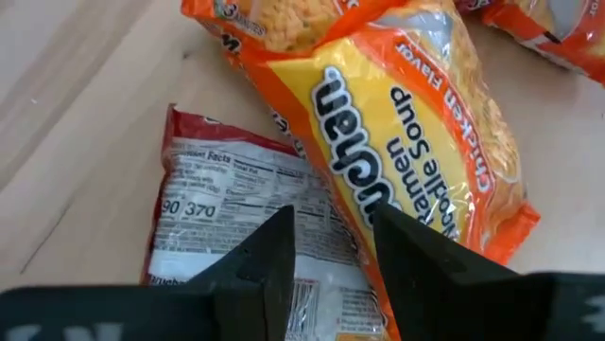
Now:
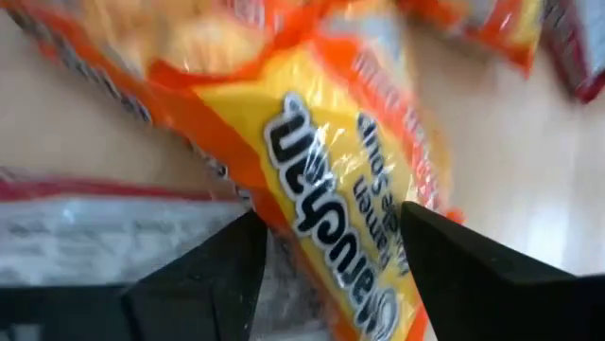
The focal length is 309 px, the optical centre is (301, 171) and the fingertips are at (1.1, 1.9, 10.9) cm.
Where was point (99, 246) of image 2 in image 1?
[257, 177]
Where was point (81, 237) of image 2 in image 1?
[247, 169]
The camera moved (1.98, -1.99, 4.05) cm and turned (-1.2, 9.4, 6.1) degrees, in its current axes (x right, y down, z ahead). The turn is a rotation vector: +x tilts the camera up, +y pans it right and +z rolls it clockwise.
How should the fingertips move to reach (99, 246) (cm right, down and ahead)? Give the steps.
In image 1: (257, 177)
Lens distortion: small
Without the rotation = (257, 177) rotated by (1.2, -9.4, -6.1) degrees = (204, 178)
Shift in x = 204 − 99 = 105 px
Pixels from centre = 204 − 301 = -97 px
Depth = (focal length × move right − pixels from centre × move ahead) ÷ shift = (309 × 1.98 − (-97) × 4.05) ÷ 105 = (611.82 − (-392.85)) ÷ 105 = 1004.67 ÷ 105 = 9.6 cm
Right of the camera = (x − centre x) × depth ÷ focal length = (99 − 301) × 9.6 ÷ 309 = -6.3 cm
Down from the camera = (y − centre y) × depth ÷ focal length = (246 − 171) × 9.6 ÷ 309 = 2.3 cm
From the fingertips = (right, down, depth) − fingertips = (-6.3, 2.3, 9.6) − (1.1, 1.9, 10.9) = (-7.4, 0.4, -1.3) cm
Between the fingers? no
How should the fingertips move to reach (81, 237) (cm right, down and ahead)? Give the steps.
In image 1: (247, 169)
Lens distortion: small
Without the rotation = (247, 169) rotated by (1.2, -9.4, -6.1) degrees = (193, 171)
Shift in x = 193 − 81 = 112 px
Pixels from centre = 193 − 301 = -108 px
Depth = (focal length × move right − pixels from centre × move ahead) ÷ shift = (309 × 1.98 − (-108) × 4.05) ÷ 112 = (611.82 − (-437.4)) ÷ 112 = 1049.22 ÷ 112 = 9.4 cm
Right of the camera = (x − centre x) × depth ÷ focal length = (81 − 301) × 9.4 ÷ 309 = -6.7 cm
Down from the camera = (y − centre y) × depth ÷ focal length = (237 − 171) × 9.4 ÷ 309 = 2.0 cm
From the fingertips = (right, down, depth) − fingertips = (-6.7, 2.0, 9.4) − (1.1, 1.9, 10.9) = (-7.8, 0.1, -1.5) cm
Between the fingers? no
